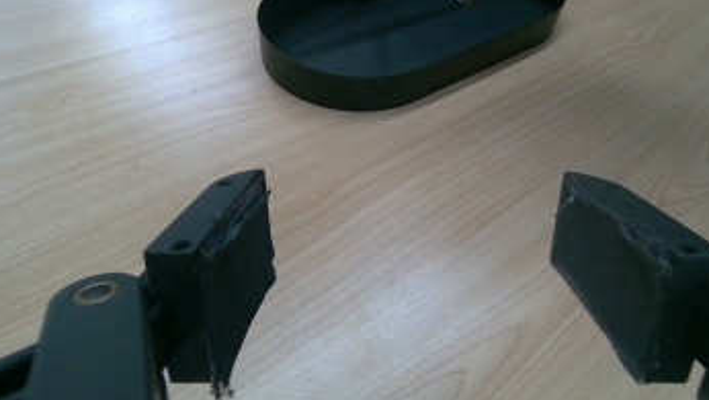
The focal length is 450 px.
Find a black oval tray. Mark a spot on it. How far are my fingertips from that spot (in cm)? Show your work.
Where the fingertips would meet: pixel (405, 188), depth: about 10.8 cm
Black oval tray: pixel (371, 37), depth: about 37.8 cm
Ahead = object depth - fingertip depth = 37.8 - 10.8 = 27.0 cm
Right of the fingertips: about -1.6 cm
Down from the fingertips: about -14.0 cm
Straight-line distance = sqrt(ahead^2 + right^2 + down^2) = sqrt(27.0^2 + (-1.6)^2 + (-14.0)^2) = 30.5 cm
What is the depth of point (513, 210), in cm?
27.3
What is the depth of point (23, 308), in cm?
20.8
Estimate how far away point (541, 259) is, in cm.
25.2
